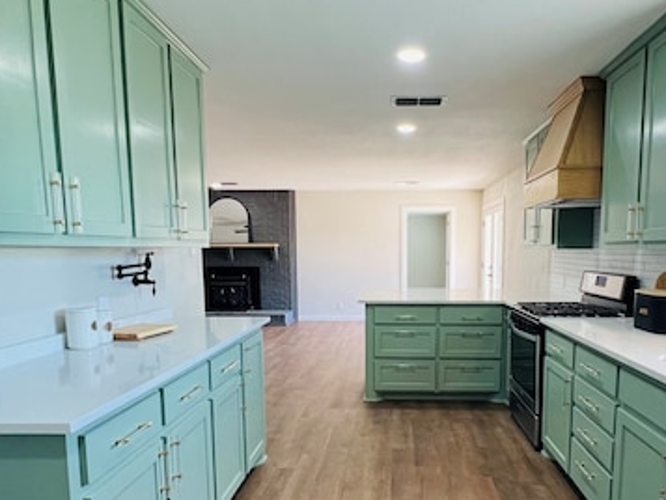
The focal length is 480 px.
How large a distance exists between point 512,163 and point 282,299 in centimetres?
448

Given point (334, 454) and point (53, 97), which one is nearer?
point (53, 97)

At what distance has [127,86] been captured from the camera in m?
2.27

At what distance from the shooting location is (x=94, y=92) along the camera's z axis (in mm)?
2030

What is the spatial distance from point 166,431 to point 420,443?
6.53ft

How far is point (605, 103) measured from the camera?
2.97 m

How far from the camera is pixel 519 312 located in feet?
10.6

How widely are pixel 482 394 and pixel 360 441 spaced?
1271 mm

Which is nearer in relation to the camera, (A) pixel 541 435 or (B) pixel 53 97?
(B) pixel 53 97

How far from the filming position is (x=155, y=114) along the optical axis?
2535mm

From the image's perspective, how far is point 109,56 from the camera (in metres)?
2.15

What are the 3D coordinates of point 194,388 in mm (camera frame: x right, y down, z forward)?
(-544, 576, 1991)

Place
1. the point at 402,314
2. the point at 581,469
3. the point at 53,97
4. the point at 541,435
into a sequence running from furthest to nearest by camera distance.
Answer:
the point at 402,314 → the point at 541,435 → the point at 581,469 → the point at 53,97

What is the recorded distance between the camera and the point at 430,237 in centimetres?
991

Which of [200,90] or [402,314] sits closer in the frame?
[200,90]

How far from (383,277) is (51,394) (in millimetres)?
7312

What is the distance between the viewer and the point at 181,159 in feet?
9.25

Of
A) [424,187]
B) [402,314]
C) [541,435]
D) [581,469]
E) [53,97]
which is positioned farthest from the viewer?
[424,187]

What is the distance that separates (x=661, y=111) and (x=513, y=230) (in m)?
3.84

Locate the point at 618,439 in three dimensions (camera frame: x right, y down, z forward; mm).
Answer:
(1221, 807, 1846)

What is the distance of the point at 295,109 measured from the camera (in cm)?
385

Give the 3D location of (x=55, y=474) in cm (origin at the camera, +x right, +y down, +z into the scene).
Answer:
(-70, 58, 128)

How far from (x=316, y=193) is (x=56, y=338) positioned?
22.3ft
